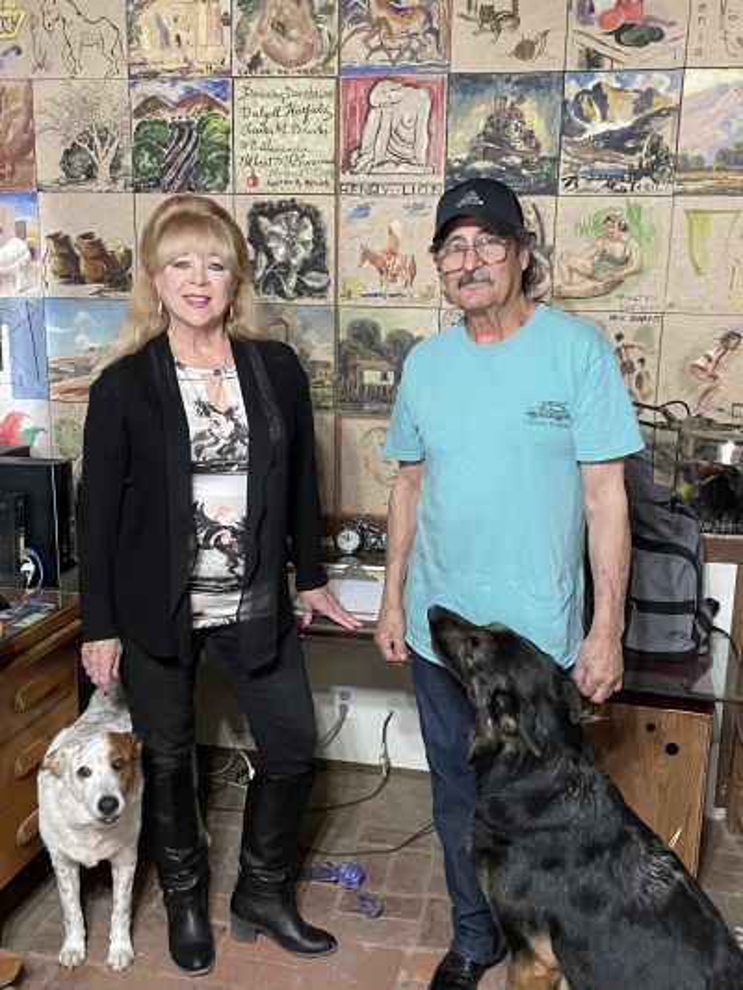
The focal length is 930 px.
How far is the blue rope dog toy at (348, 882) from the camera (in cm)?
258.2
